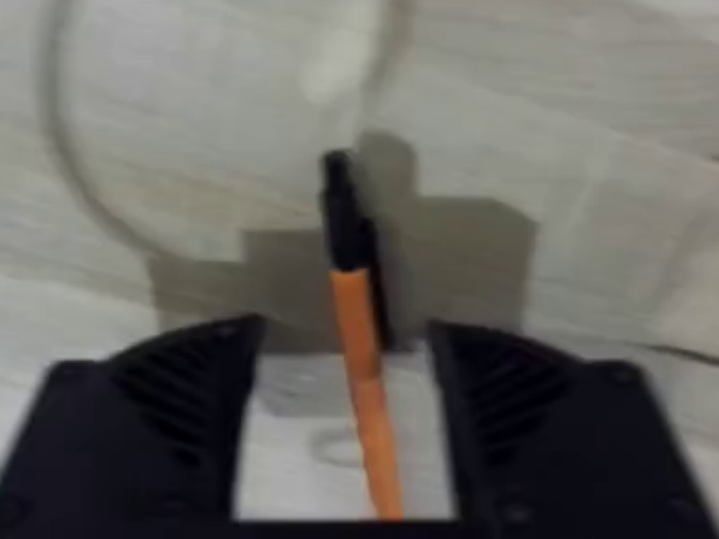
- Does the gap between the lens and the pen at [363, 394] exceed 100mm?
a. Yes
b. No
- a
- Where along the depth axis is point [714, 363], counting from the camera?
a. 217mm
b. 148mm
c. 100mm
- a
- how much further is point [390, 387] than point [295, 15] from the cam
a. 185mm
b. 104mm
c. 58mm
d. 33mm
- c
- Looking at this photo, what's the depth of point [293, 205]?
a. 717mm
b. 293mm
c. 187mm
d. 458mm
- c
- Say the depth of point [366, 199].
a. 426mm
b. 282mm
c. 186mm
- c
